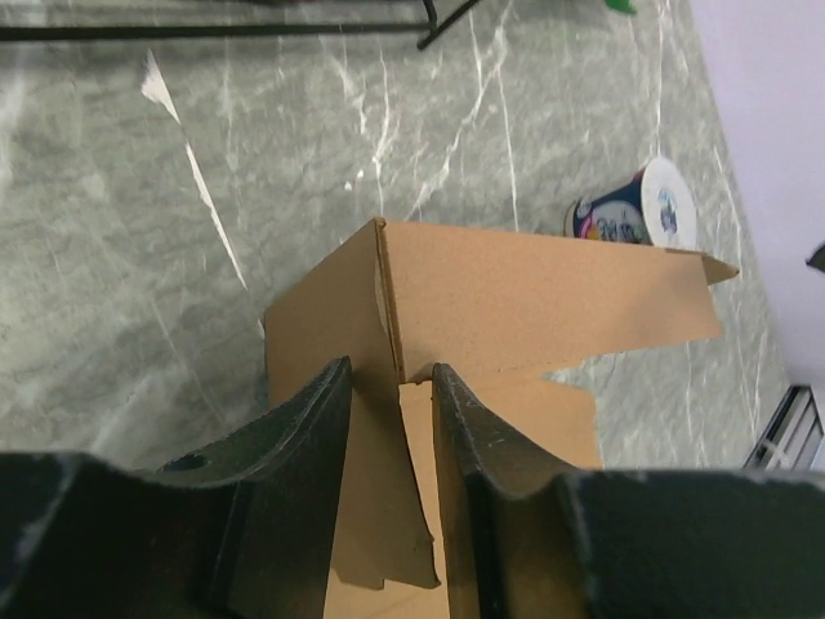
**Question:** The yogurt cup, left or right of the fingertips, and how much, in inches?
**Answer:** To line the gripper up with the yogurt cup, it needs to move 5.9 in right.

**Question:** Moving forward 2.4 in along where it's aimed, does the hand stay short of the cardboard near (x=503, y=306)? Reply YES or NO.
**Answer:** NO

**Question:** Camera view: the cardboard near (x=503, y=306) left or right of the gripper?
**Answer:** Relative to my fingers, the cardboard near (x=503, y=306) is on my right.

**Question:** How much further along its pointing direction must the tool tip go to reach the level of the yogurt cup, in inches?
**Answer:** The forward offset of the yogurt cup from the gripper's fingertips along the gripper's pointing direction is 6.4 in.

